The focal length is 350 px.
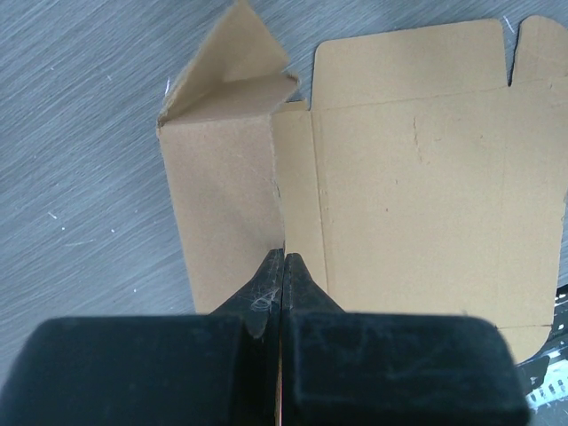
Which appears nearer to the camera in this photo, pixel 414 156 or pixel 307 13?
pixel 307 13

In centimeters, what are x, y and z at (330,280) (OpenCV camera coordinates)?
(5.0, 7.1, 37.7)

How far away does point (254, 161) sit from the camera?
0.449ft

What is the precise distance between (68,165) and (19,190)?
0.066 meters

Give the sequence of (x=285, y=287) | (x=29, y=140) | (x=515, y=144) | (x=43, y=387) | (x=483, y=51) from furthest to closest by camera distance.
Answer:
(x=29, y=140)
(x=515, y=144)
(x=483, y=51)
(x=285, y=287)
(x=43, y=387)

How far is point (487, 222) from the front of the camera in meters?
0.349

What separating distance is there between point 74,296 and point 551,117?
1.740 feet

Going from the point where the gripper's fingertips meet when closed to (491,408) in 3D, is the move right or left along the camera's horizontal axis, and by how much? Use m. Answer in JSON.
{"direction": "right", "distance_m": 0.020}

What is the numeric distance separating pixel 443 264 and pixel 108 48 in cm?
39.2

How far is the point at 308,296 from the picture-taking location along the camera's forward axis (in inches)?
3.66

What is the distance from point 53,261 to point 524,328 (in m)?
0.530

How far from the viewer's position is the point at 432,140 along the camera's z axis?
12.94 inches

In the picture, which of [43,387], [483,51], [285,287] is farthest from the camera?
[483,51]

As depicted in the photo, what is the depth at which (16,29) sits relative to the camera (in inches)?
12.64

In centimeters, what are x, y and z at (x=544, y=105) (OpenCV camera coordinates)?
(23.7, -10.0, 31.4)

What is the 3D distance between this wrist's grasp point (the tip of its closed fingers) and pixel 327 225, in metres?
0.215

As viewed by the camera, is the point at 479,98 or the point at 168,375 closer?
the point at 168,375

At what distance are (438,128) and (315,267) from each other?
184mm

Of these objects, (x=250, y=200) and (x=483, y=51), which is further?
(x=483, y=51)

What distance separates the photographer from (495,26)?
0.978ft

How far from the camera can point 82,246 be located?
0.382 m

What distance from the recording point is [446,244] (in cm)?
35.8

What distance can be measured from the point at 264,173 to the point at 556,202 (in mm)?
341

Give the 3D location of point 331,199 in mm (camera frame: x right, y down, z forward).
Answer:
(47, -15, 351)

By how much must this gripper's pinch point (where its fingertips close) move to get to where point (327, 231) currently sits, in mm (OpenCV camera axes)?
(47, 0, 212)

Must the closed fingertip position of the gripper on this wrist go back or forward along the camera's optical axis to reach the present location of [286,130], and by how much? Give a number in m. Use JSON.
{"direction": "forward", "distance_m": 0.185}

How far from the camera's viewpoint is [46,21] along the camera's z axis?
31.8 centimetres
